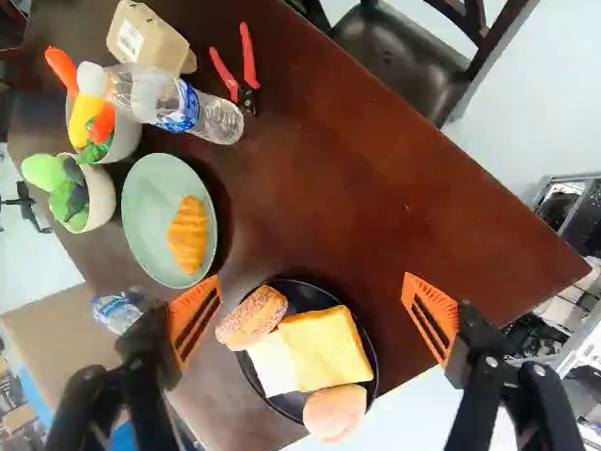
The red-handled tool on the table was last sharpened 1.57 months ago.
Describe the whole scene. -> A dark reddish-brown table holds a black plate with several bread items, a pale green plate with a croissant, and containers of colorful vegetable-like items. A clear plastic bottle and a red-handled hand tool lie near the containers. Two orange gripper fingers reach in from the bottom, and a dark chair stands beyond the table.
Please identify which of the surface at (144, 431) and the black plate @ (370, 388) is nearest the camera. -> The surface at (144, 431)
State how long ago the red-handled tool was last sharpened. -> It was last sharpened 1.57 months ago.
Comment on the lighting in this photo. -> Bright, with pale, washed-out floor areas.
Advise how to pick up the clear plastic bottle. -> Grip its body gently, without crushing it.
